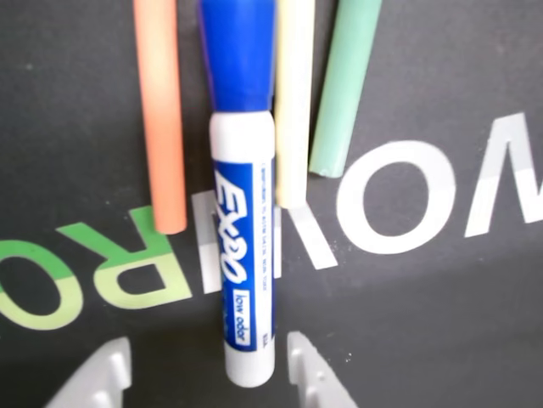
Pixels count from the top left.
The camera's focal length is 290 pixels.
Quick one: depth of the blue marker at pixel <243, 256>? Approx. 8.4 cm
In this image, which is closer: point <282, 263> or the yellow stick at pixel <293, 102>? The yellow stick at pixel <293, 102>
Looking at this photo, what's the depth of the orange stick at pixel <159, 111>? Approx. 7.6 cm
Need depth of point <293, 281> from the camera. Approx. 11.0 cm
